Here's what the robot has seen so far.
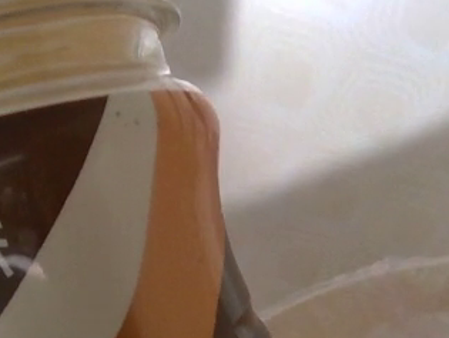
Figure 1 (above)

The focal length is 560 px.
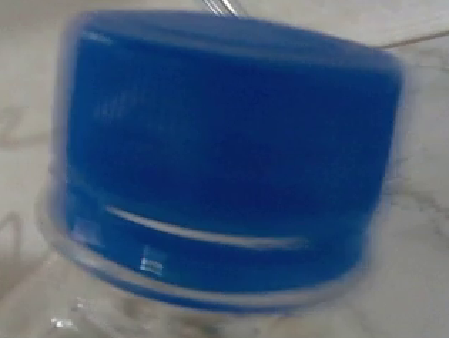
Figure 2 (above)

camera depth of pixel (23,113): 701 mm
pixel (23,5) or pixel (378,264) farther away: pixel (23,5)
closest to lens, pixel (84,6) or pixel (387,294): pixel (387,294)
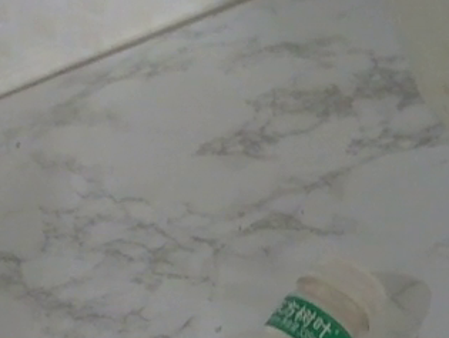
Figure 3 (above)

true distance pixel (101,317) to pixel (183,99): 195 mm
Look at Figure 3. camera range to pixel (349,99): 384 mm
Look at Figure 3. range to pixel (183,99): 471 mm
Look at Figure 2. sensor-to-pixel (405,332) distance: 383 mm
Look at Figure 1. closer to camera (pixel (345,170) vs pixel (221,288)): pixel (221,288)
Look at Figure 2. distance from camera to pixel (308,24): 768 mm
